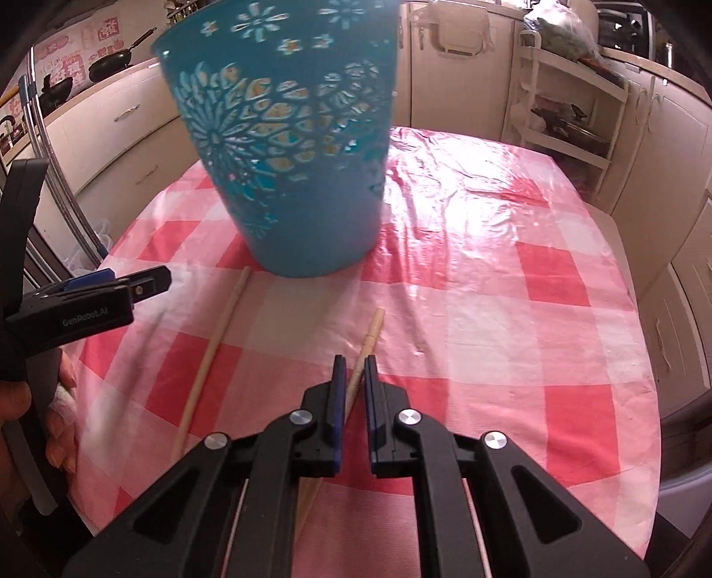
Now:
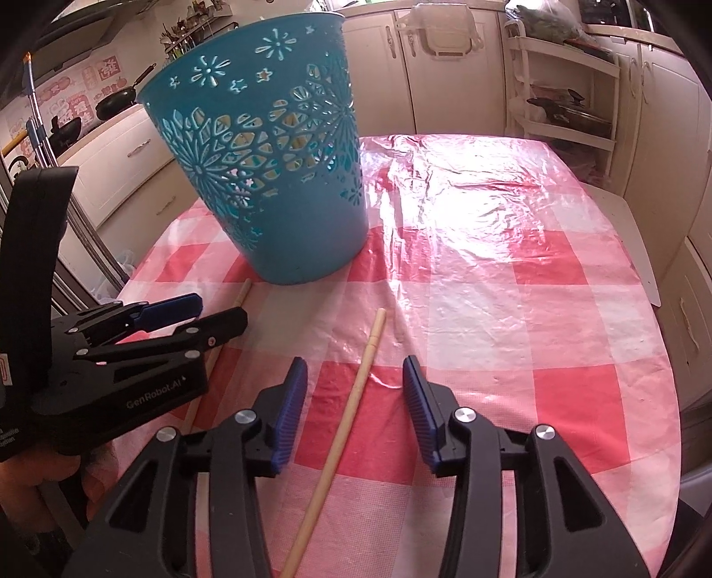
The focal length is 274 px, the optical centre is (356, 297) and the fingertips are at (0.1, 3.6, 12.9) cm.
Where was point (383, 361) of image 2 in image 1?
[404, 370]
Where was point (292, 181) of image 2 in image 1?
[325, 167]
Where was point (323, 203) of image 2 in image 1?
[350, 195]
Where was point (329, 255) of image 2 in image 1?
[344, 251]
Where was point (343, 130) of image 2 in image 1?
[385, 119]
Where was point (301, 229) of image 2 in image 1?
[322, 221]
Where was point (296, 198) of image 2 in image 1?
[325, 186]
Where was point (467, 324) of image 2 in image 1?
[484, 337]
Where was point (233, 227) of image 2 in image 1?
[243, 210]
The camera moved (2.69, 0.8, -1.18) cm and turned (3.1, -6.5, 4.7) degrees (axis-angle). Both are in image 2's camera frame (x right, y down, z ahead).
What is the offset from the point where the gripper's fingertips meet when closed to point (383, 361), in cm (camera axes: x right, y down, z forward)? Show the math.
Same point in image 1: (404, 370)
Lens distortion: small
Corrected for the turn = (404, 370) rotated by (-3.1, 6.5, -4.7) degrees = (445, 383)
Shift in x = 445 - 383 = 62 px
Pixels from centre = 445 - 356 = 89 px
Depth = (focal length * move right - pixels from centre * move ahead) / shift = (274 * 2.69 - 89 * (-1.18)) / 62 = (737.06 - (-105.02)) / 62 = 842.08 / 62 = 13.6 cm
Right of the camera = (x - centre x) * depth / focal length = (383 - 356) * 13.6 / 274 = 1.3 cm
Down from the camera = (y - centre y) * depth / focal length = (361 - 297) * 13.6 / 274 = 3.2 cm
From the fingertips = (right, down, depth) - fingertips = (1.3, 3.2, 13.6) - (0.1, 3.6, 12.9) = (1.2, -0.4, 0.7) cm
Between the fingers? maybe
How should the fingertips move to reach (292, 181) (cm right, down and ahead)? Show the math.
Same point in image 1: (325, 167)
Lens distortion: small
Corrected for the turn = (325, 167) rotated by (-3.1, 6.5, -4.7) degrees = (347, 187)
Shift in x = 347 - 292 = 55 px
Pixels from centre = 347 - 356 = -9 px
Depth = (focal length * move right - pixels from centre * move ahead) / shift = (274 * 2.69 - (-9) * (-1.18)) / 55 = (737.06 - 10.62) / 55 = 726.44 / 55 = 13.2 cm
Right of the camera ~ -3.3 cm
Down from the camera ~ -6.1 cm
From the fingertips = (right, down, depth) - fingertips = (-3.3, -6.1, 13.2) - (0.1, 3.6, 12.9) = (-3.4, -9.7, 0.3) cm
Between the fingers? no
